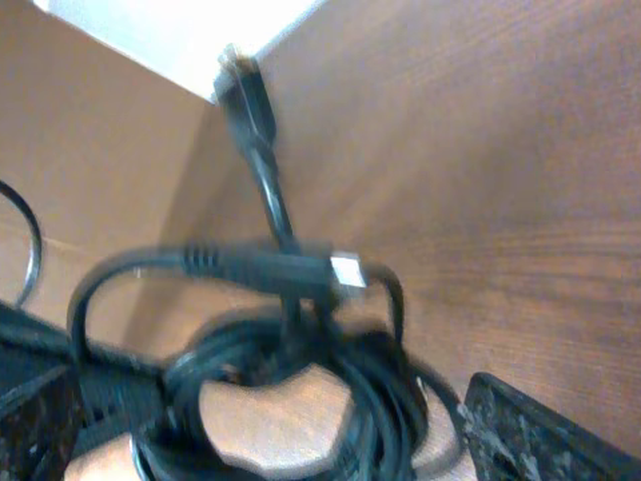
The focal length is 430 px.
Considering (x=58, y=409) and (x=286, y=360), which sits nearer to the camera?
(x=58, y=409)

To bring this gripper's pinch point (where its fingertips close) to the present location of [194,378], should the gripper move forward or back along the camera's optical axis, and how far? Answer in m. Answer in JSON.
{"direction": "forward", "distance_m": 0.048}

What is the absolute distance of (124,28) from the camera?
766 mm

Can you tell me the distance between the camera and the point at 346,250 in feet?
1.146

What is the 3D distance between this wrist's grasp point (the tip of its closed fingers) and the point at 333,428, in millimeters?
216

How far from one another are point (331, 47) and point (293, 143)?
0.404ft

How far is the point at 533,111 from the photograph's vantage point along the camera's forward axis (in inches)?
10.09

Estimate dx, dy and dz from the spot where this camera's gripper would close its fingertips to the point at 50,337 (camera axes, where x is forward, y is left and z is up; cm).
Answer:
(4.9, 8.5, 0.0)

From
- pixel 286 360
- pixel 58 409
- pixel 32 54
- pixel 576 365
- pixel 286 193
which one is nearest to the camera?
pixel 58 409

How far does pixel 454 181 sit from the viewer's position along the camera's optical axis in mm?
285

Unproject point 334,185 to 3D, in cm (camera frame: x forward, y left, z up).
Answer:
(39.6, -1.2, 5.0)

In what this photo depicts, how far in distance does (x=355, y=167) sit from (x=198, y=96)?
2.215ft

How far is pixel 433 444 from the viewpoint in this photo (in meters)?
0.231

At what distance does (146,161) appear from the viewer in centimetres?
85.6

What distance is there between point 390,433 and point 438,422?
109mm

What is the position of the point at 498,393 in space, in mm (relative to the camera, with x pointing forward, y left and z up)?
(86, -33, -29)

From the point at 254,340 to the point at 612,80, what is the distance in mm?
216

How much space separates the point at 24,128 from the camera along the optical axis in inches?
28.57

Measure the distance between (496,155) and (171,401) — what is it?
221mm

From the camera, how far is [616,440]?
0.572 feet

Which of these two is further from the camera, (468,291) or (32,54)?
(32,54)

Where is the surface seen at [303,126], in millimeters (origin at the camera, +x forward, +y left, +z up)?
(494, 20, 130)

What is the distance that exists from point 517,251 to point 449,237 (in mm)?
45

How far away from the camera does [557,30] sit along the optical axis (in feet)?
0.864

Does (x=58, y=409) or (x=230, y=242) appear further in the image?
(x=230, y=242)

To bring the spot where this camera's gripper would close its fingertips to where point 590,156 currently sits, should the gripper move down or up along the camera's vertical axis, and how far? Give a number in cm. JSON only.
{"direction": "up", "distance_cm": 7.5}

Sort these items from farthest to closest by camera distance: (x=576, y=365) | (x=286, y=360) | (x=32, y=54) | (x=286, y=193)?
(x=32, y=54) > (x=286, y=193) > (x=576, y=365) > (x=286, y=360)
